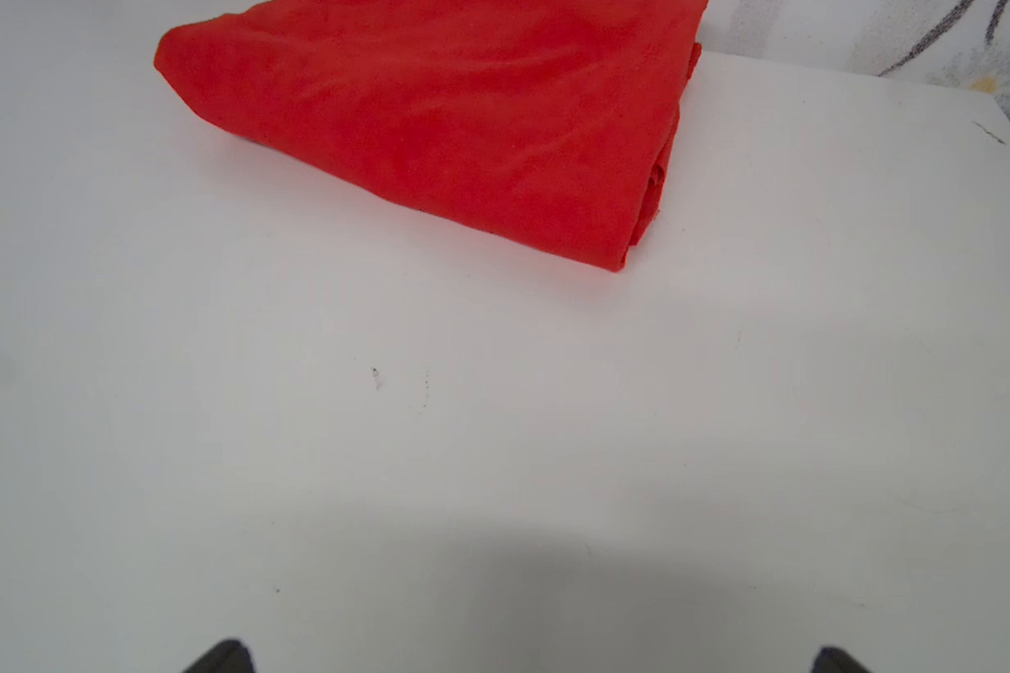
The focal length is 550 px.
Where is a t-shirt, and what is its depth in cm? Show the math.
Pixel: (449, 84)
Endpoints: (244, 12), (674, 137)
Apparent size = sqrt((674 - 244)**2 + (137 - 12)**2) = 448 px
True size ~ 23.6 cm
Distance = focal length * true size / apparent size = 550 * 23.6 / 448 = 29.0 cm
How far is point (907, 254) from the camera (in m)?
0.28
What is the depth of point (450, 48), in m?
0.30
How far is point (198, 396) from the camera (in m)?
0.20
